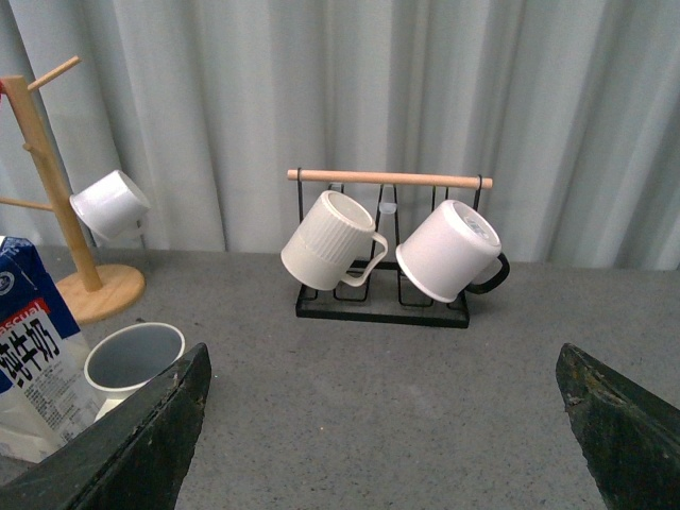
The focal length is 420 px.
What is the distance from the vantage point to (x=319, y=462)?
0.378m

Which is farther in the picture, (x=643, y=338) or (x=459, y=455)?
(x=643, y=338)

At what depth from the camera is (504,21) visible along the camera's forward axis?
0.533 meters

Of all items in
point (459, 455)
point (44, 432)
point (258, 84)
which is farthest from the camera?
point (258, 84)

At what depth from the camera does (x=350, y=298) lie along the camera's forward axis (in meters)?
0.588

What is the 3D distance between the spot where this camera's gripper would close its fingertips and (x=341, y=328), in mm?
443

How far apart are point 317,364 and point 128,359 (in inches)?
7.71

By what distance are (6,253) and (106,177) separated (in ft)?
0.938

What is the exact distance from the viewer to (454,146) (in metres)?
0.610

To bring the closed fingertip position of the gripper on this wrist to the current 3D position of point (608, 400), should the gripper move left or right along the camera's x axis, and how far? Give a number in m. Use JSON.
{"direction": "right", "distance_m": 0.044}

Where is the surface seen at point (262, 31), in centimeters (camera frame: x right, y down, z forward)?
(-9.7, -28.5, 52.3)

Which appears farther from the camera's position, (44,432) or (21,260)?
(44,432)

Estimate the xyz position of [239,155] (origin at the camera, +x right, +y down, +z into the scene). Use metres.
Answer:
(-0.150, -0.155, 0.626)

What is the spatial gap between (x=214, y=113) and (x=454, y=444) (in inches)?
20.54

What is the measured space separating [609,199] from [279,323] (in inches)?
20.43

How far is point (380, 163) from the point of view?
2.022 ft

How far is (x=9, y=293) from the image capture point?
0.282 meters

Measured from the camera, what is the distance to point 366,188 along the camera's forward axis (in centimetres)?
55.7

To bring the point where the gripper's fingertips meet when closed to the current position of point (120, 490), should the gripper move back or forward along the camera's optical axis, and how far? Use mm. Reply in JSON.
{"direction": "back", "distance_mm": 35}

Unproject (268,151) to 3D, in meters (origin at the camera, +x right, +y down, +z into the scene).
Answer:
(-0.105, -0.157, 0.612)

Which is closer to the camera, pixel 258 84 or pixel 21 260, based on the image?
pixel 21 260

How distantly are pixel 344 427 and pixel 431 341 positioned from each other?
0.541 feet

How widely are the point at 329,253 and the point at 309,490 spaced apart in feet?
0.786

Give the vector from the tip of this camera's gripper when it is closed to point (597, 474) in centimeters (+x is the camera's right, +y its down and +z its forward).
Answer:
(4.5, 2.1, -1.4)

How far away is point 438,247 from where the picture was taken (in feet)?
1.523

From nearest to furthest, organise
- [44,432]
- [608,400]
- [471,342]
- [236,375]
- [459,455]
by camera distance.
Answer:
[608,400] → [44,432] → [459,455] → [236,375] → [471,342]

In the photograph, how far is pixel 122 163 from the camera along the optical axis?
0.653 metres
